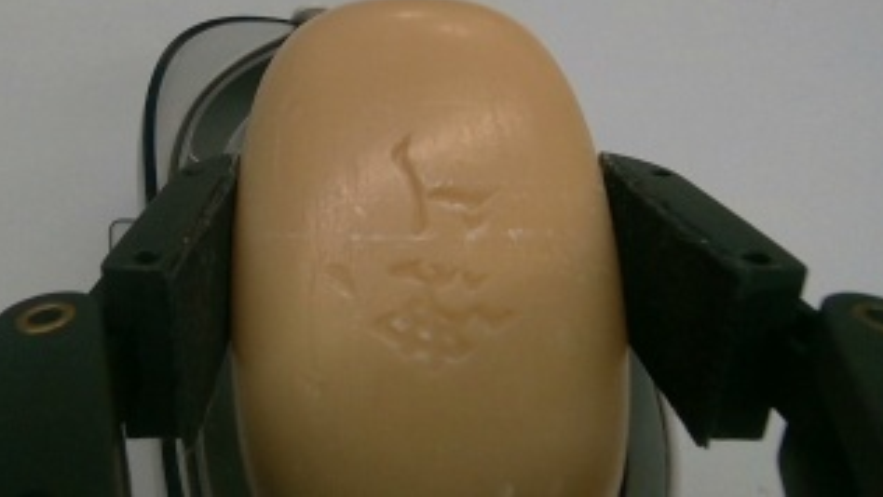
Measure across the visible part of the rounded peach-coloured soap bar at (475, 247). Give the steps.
Physical size ≈ 5.2 cm
Edge pixels: (236, 247), (613, 247)
Size in the image = 613 - 236 = 377 px
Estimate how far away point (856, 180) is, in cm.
18.5
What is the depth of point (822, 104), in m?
0.198
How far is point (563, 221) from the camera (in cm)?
8.1
